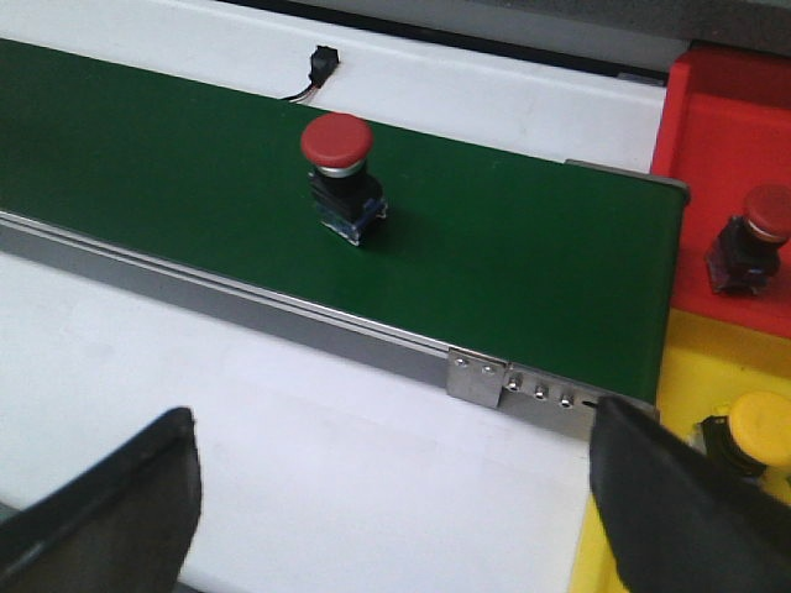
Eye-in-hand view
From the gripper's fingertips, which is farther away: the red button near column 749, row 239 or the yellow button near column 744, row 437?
red button
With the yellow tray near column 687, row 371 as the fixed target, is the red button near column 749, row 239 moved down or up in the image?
down
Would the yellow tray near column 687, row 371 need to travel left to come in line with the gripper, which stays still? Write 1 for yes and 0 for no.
1
